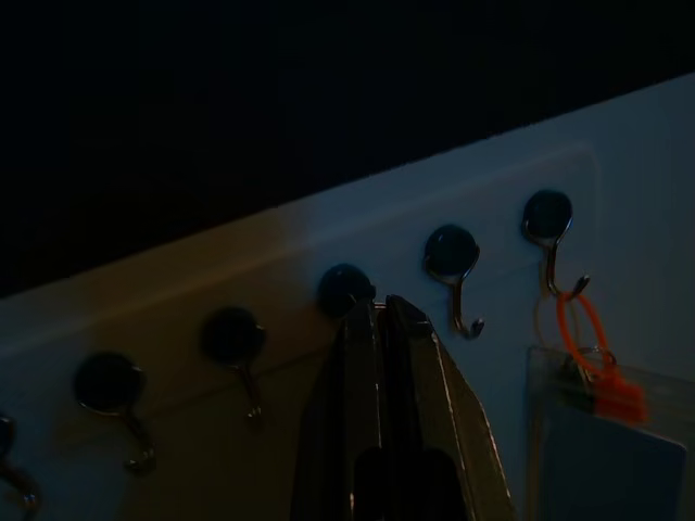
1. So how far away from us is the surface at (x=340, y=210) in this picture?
134 millimetres
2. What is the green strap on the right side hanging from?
The strap is actually orange, and it hangs from the hook farthest to the right.
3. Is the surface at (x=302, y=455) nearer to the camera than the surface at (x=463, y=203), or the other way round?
the surface at (x=302, y=455)
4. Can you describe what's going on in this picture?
In a dimly lit scene, a row of hooks with round, dark bases runs diagonally along a pale surface. A clear holder hangs by a bright loop from the one at the far right, while the dark jaws of a gripper reach up toward the middle of the row. The area beyond the pale surface is almost completely black.
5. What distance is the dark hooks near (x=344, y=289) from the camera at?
127 millimetres
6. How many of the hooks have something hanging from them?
Just one.
